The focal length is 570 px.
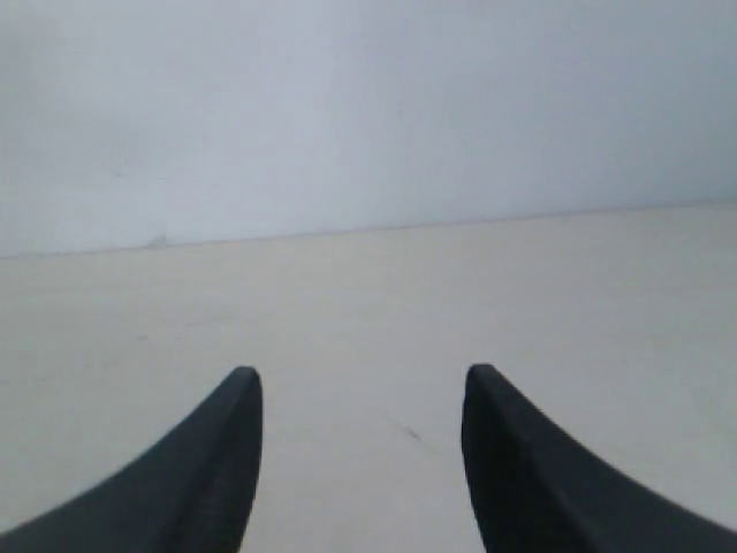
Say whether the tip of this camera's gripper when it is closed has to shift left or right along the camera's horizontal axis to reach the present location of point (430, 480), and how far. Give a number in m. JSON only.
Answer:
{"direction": "right", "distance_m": 0.031}

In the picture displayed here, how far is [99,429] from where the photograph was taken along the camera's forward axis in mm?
311

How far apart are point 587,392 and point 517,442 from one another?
25.5 centimetres

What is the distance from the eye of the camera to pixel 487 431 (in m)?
0.10

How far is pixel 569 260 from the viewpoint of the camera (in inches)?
16.78

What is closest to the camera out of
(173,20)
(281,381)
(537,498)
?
(537,498)

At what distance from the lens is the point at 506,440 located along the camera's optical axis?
0.298 feet

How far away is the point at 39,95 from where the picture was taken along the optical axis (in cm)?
40.5

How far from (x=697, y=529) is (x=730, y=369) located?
31.4cm

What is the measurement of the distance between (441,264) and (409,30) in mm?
169

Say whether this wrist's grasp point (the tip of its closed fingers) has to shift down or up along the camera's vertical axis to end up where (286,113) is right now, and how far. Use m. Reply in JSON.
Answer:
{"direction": "up", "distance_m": 0.135}

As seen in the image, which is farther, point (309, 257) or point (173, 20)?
point (309, 257)

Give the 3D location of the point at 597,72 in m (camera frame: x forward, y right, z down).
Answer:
(0.421, 0.170, -0.133)

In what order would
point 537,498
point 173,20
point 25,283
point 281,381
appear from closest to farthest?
point 537,498
point 281,381
point 173,20
point 25,283

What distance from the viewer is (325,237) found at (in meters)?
0.47

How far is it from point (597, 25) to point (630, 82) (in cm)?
5.3

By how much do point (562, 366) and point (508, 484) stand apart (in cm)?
26.1

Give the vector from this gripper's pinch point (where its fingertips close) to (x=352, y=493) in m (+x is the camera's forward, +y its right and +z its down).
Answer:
(0.150, -0.006, 0.082)

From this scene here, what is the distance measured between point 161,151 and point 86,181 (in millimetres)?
65

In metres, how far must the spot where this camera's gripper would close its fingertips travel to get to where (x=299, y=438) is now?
0.19

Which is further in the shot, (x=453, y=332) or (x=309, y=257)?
(x=309, y=257)

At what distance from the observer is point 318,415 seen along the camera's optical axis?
0.31m

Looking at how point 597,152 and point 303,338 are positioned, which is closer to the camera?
point 303,338

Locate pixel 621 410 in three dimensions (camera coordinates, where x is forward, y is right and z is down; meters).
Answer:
(0.304, 0.135, 0.084)

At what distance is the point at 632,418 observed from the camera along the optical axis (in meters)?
0.30

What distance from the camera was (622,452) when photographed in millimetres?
282

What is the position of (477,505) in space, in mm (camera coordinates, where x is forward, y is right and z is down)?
(109, 21, 48)
